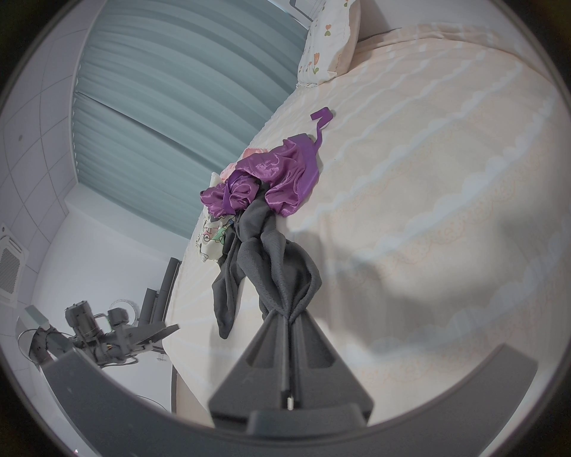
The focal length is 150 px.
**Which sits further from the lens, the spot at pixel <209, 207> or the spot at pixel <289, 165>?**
the spot at pixel <209, 207>

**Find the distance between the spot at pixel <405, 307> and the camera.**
8.2 centimeters

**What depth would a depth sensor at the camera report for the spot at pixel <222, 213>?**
29.1 centimeters

